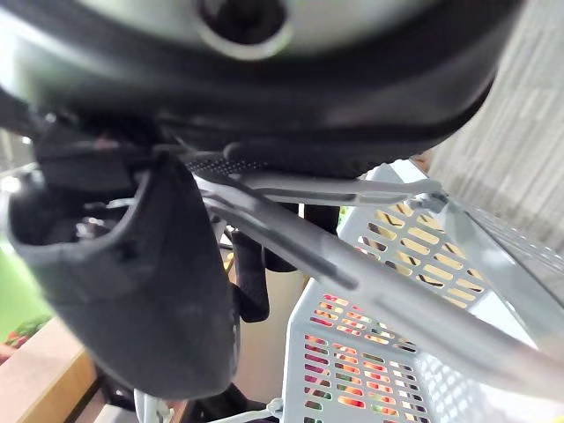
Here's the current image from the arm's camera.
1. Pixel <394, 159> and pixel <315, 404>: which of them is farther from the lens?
Pixel <315, 404>
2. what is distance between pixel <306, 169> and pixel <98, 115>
About 0.047 m
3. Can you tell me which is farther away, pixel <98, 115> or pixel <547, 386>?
Pixel <547, 386>
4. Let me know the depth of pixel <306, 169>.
About 0.073 m
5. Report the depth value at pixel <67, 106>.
About 0.044 m
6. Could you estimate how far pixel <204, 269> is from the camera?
About 0.061 m
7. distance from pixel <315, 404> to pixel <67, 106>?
About 0.304 m
